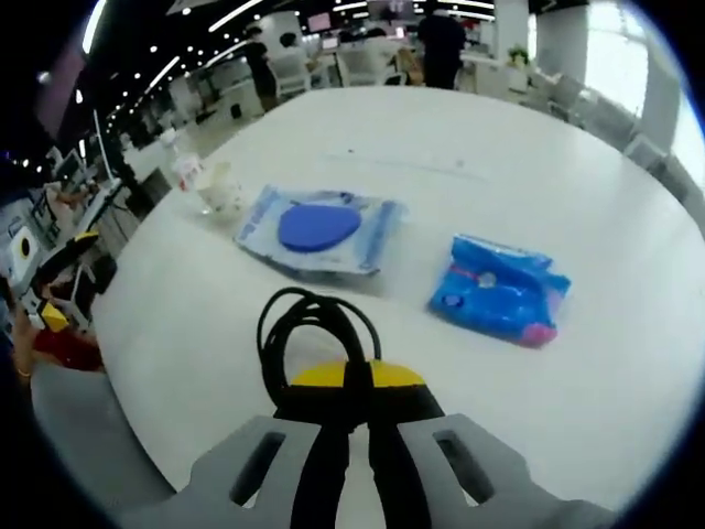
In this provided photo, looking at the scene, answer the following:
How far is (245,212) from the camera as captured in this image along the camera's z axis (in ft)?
1.112

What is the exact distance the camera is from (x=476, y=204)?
0.273 meters

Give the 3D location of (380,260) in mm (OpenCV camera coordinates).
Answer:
(21, 0, 203)

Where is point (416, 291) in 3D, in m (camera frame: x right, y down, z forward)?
(0.057, 0.029, 0.217)

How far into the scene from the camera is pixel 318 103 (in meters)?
0.677

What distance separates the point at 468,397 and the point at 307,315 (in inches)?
5.74

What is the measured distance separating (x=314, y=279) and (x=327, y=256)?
1.14 inches

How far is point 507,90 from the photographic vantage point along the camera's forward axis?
5.474ft

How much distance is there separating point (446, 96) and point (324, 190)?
608mm

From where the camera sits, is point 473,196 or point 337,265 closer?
point 337,265

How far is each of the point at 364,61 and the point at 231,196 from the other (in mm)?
2222

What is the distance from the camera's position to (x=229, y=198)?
0.980ft

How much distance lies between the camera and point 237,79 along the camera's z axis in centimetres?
315.2

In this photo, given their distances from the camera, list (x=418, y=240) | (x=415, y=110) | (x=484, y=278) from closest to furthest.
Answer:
(x=484, y=278), (x=418, y=240), (x=415, y=110)

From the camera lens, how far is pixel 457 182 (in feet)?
0.999

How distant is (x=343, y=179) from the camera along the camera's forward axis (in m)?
0.345

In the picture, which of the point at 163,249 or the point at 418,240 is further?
the point at 163,249

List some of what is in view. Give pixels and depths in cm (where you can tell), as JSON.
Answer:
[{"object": "blue disc", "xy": [317, 229], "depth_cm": 26.3}, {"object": "blue wipes pack", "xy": [498, 290], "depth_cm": 18.2}, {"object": "white table", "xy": [463, 143], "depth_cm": 37.4}, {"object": "coiled black cable", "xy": [312, 336]}, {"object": "bottle", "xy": [182, 165], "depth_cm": 28.0}]
